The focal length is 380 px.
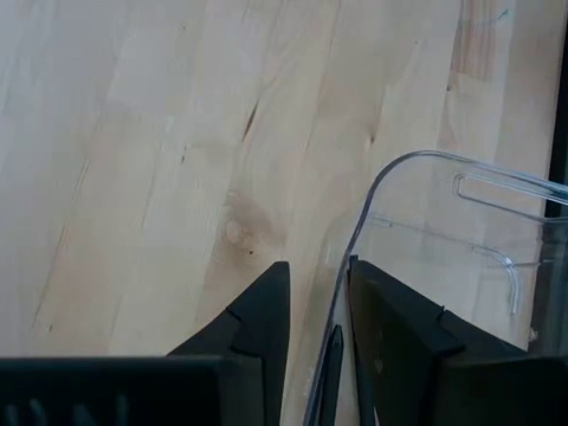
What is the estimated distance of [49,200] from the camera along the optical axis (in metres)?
0.244

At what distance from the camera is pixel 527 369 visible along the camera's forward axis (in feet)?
0.122

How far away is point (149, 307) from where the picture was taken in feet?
0.797

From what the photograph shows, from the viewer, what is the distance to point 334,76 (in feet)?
0.927

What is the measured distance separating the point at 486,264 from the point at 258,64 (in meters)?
0.221

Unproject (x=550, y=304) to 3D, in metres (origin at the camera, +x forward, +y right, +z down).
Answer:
(0.283, 0.199, 0.068)

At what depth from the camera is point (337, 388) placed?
9.77 inches

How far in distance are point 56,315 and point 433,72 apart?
314mm

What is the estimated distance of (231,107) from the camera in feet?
0.881

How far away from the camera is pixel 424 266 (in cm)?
27.2

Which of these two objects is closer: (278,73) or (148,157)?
(148,157)

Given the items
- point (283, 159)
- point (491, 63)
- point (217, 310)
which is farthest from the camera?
point (491, 63)

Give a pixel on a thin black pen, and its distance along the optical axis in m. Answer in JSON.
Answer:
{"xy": [333, 360], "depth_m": 0.249}

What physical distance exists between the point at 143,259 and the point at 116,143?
0.261 feet

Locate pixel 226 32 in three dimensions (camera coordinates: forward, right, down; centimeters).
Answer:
(27.6, -4.1, -13.0)

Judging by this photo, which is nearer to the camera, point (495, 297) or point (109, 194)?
point (109, 194)

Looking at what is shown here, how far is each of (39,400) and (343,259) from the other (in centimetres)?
22.9

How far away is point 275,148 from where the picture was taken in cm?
26.9
